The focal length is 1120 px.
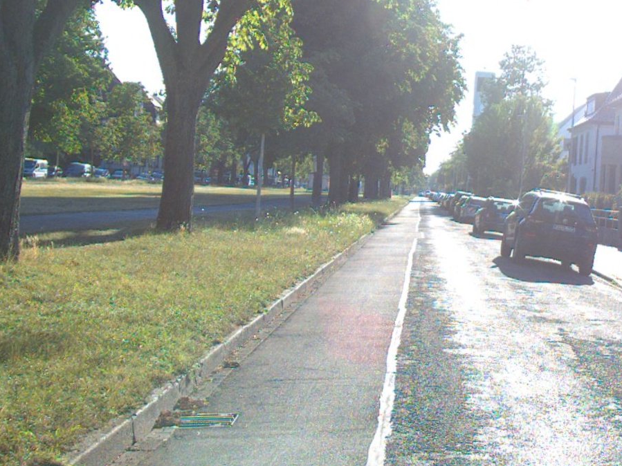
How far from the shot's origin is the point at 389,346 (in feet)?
37.9

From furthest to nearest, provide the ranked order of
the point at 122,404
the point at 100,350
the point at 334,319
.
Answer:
the point at 334,319, the point at 100,350, the point at 122,404

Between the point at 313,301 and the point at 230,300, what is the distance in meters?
3.18

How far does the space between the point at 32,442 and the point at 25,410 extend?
0.69 metres

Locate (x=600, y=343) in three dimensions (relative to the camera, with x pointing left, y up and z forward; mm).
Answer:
(-3194, -1170, 12166)

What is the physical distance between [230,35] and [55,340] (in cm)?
1442

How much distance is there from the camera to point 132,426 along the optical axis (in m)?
7.34

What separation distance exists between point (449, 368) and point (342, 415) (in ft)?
7.27

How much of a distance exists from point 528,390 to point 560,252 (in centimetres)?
1570

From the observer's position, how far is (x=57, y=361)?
334 inches

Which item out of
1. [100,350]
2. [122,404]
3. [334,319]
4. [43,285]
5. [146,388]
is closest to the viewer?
[122,404]

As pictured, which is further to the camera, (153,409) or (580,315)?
(580,315)

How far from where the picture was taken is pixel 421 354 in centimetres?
1109

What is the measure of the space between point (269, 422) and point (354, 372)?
2.17 meters

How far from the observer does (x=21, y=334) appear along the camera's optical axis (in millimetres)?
9807

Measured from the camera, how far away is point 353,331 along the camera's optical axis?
12.9m

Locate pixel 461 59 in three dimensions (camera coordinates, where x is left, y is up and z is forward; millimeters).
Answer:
(-9710, 10746, 71779)

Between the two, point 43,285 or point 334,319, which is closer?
point 43,285

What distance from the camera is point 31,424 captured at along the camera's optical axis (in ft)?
22.1

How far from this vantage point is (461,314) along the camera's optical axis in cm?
1465

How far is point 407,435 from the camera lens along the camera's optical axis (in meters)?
7.53

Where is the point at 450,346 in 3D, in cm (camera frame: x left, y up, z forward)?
(-145, -112, 1160)
